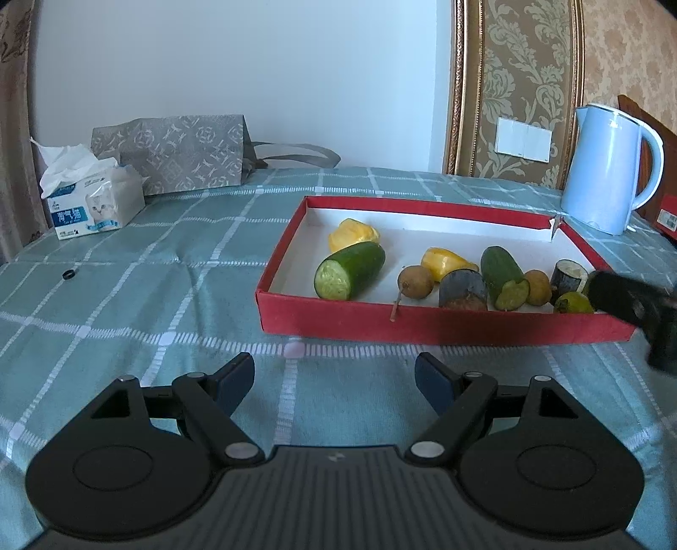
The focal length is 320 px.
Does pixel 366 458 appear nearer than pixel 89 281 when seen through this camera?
Yes

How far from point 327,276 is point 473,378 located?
0.139 metres

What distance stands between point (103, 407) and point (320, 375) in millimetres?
127

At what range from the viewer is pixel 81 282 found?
24.8cm

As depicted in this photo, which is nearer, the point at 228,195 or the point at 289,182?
the point at 228,195

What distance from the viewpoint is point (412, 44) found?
58.5cm

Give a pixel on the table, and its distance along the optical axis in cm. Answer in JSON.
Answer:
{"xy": [127, 296], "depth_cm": 23.2}

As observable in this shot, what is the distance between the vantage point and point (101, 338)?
0.622 feet

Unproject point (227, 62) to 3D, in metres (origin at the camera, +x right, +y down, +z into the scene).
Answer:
(-0.258, -0.526, 0.596)

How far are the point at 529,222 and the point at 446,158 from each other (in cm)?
38.7

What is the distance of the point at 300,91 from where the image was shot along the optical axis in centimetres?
64.9

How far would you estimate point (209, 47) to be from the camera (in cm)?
56.8

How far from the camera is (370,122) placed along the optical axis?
0.694 m

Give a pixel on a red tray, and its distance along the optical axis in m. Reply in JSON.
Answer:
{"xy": [423, 324], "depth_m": 0.185}

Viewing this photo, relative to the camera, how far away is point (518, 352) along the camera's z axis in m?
0.189

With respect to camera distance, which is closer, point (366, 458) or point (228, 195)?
point (366, 458)

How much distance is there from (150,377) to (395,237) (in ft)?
0.860

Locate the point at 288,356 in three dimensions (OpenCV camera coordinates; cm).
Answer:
(-2.9, 4.6, 19.2)

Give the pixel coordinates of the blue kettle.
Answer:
(605, 169)

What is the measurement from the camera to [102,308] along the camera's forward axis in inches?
8.59
